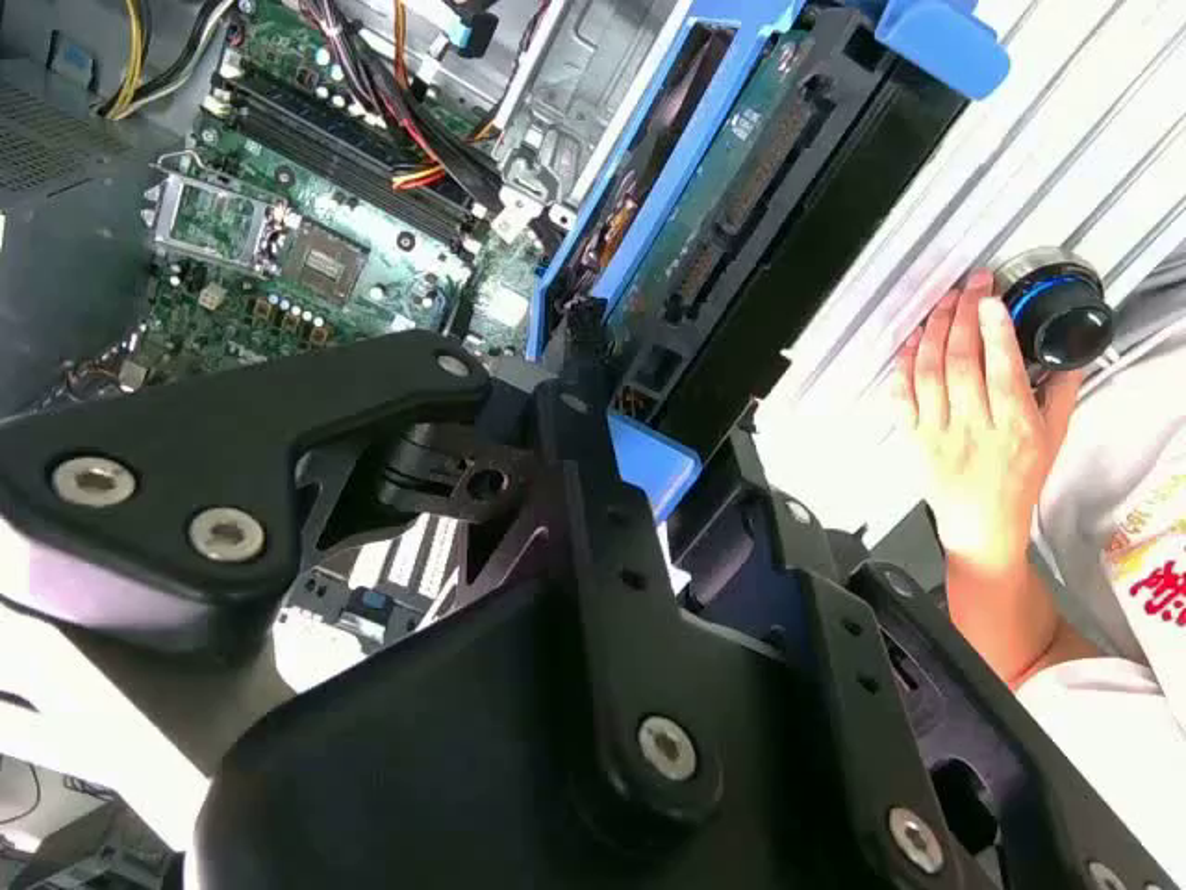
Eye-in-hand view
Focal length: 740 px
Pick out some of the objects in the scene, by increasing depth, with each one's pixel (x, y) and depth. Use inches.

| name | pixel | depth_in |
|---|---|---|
| black round knob device | [1062, 319] | 16.3 |
| green computer motherboard | [262, 254] | 17.1 |

